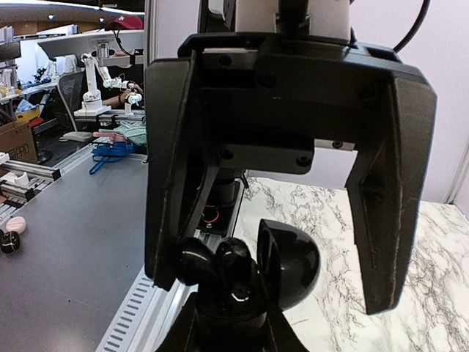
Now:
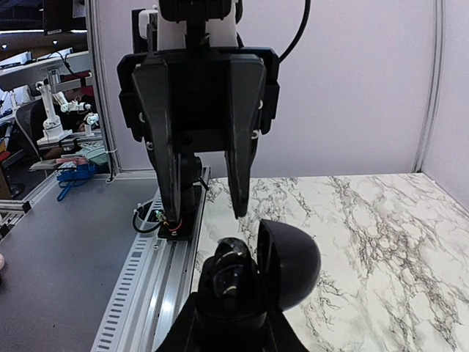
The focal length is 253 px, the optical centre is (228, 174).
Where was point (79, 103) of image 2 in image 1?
[123, 80]
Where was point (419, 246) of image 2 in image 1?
[444, 277]
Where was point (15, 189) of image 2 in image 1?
[43, 156]
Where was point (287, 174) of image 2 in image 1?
[326, 185]
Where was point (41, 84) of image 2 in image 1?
[87, 56]
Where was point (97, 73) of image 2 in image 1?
[150, 52]
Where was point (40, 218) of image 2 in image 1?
[69, 188]
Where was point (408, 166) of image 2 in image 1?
[441, 196]
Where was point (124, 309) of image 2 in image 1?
[148, 295]
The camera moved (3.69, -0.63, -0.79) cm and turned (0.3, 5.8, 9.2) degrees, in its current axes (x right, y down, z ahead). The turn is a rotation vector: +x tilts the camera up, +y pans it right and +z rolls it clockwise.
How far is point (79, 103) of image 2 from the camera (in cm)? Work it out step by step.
Match in image 1: (123, 80)
Lens distortion: too large to triangulate
Depth by eye ≈ 101.4 cm
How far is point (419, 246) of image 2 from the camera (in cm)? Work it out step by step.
Match in image 1: (444, 277)
Lens distortion: too large to triangulate
Depth by eye ≈ 39.6 cm
